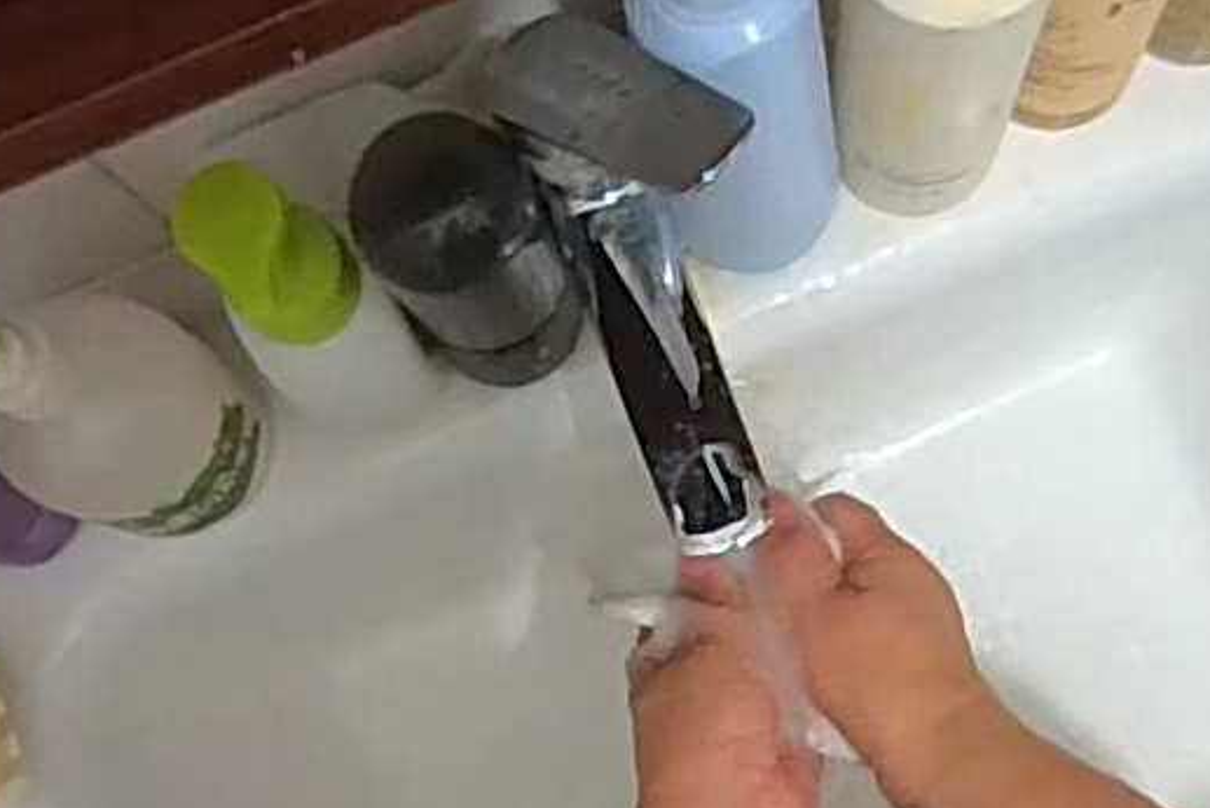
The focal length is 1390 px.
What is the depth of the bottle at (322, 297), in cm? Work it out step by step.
Edge pixels: (205, 166), (393, 425)
Physical size: about 11.2 cm
Apparent size = sqrt((393 - 205)^2 + (425 - 166)^2) = 320 px
Depth = focal length * physical size / apparent size = 1390 * 11.2 / 320 = 48.6 cm
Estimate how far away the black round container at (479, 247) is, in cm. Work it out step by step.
Edge pixels: (399, 120), (531, 384)
Physical size: about 10.4 cm
Apparent size = sqrt((531 - 399)^2 + (384 - 120)^2) = 295 px
Depth = focal length * physical size / apparent size = 1390 * 10.4 / 295 = 49.0 cm
